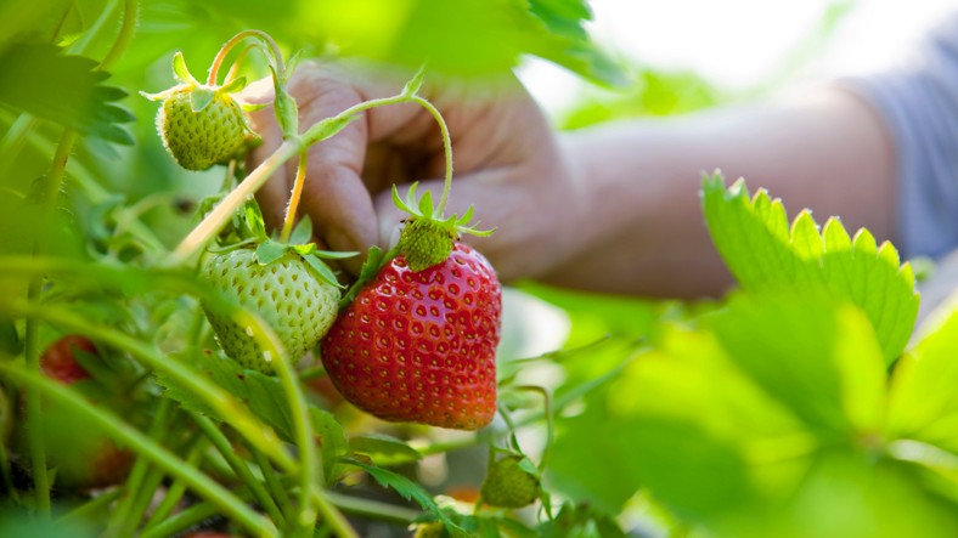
* **required jaw opening for the small green strawberry at (271, 303) (inches):** 1.1
* **the ripe red strawberry at (421, 343) width, estimated (inches):** 1.5
* **proximity winner the green leaf at (810, 260) vs the leaf stem at (32, 326):** leaf stem
